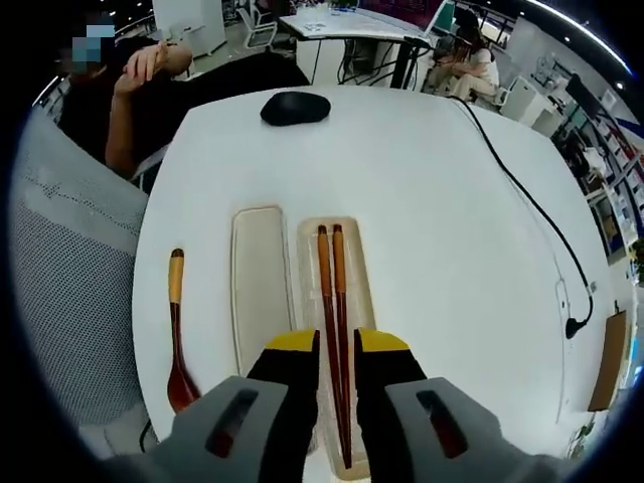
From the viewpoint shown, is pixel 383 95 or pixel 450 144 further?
pixel 383 95

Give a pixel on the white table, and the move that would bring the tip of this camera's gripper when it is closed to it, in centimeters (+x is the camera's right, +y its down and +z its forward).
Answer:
(454,201), offset (13.8, -9.6, 10.1)

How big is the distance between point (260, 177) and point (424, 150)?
221 millimetres

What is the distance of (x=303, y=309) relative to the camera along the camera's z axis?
16.7cm

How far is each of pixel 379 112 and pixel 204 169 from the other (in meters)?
0.275

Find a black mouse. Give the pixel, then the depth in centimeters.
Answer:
(294, 107), 25.5 centimeters

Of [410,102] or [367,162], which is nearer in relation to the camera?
[367,162]

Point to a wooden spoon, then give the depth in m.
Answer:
(176, 342), 0.137 m

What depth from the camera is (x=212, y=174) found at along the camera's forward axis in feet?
0.732

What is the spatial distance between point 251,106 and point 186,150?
5.13 inches

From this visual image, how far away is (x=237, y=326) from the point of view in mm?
156

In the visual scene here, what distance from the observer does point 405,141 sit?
269mm

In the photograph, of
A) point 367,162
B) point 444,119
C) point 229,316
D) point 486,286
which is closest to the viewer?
point 229,316

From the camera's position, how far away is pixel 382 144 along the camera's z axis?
261 millimetres

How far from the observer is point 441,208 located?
0.222 meters

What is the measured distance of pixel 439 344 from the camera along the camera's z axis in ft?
0.521

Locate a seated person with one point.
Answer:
[151,91]

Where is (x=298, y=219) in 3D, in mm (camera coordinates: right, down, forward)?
(-33, -15, 203)

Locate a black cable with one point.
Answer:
[550, 221]

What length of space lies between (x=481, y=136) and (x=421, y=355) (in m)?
0.403

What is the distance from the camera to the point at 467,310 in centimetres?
17.3

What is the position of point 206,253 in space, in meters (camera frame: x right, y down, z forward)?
(-0.123, 0.018, 0.182)
